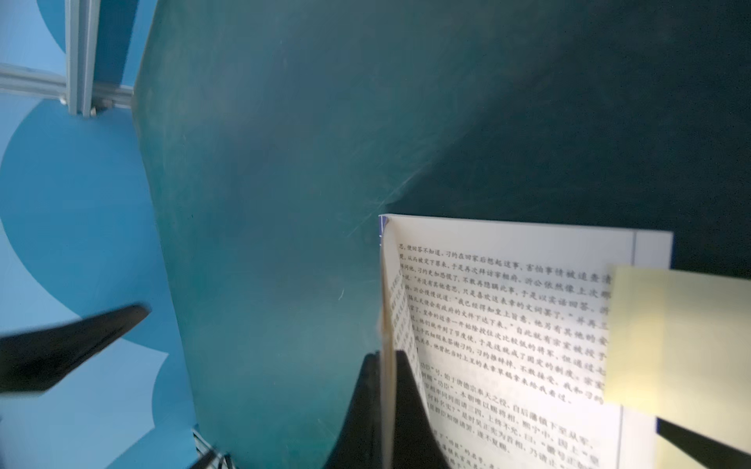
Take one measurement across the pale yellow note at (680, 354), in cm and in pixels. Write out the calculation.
Actual span ≈ 5.1 cm
Edge pixels: (677, 424), (685, 272)
Apparent span = √((685 - 677)² + (424 - 272)²) = 152 px
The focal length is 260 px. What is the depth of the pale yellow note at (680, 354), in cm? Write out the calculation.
Distance from the camera = focal length × actual span / apparent span = 260 × 5.1 / 152 = 8.7 cm
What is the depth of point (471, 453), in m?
0.143
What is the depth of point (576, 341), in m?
0.104
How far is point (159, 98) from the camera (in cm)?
47.1
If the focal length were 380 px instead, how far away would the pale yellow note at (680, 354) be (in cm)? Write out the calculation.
Distance from the camera = focal length × actual span / apparent span = 380 × 5.1 / 152 = 12.7 cm
